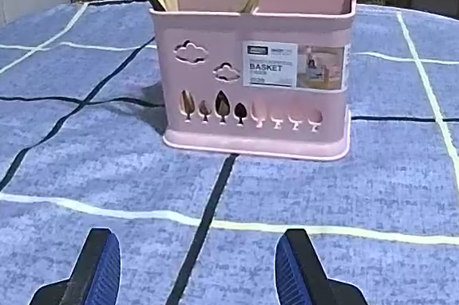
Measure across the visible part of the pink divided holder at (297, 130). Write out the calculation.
Real size ≈ 13.7 cm
Edges: (157, 49), (346, 56)
Size in pixels = √((346 - 157)² + (56 - 49)²) = 189 px
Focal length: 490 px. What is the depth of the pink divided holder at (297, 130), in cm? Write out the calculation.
Depth = focal length · real size / size in pixels = 490 · 13.7 / 189 = 35.5 cm
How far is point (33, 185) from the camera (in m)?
0.35
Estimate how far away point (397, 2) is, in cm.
149.0
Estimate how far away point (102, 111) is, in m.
0.45
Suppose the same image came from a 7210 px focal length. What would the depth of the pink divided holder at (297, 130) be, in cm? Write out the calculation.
Depth = focal length · real size / size in pixels = 7210 · 13.7 / 189 = 522.6 cm
